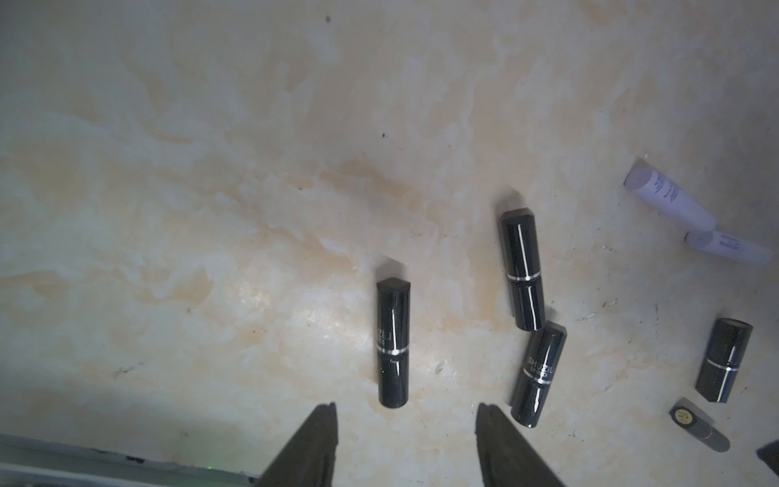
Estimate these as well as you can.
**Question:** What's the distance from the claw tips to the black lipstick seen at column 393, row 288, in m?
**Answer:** That's about 0.07m.

